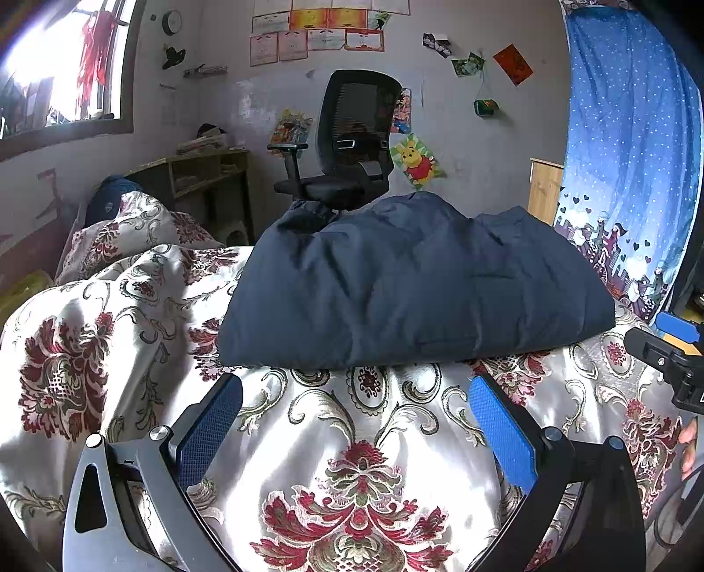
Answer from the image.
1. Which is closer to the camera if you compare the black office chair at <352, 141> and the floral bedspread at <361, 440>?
the floral bedspread
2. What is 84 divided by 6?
14
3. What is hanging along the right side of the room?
A blue patterned curtain
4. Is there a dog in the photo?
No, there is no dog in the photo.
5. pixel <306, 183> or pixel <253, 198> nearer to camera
pixel <306, 183>
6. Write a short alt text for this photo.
A bedroom seen from a robot gripper, with dark padded fabric lying on a patterned bed.
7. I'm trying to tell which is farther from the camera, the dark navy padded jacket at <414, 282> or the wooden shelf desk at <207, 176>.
the wooden shelf desk
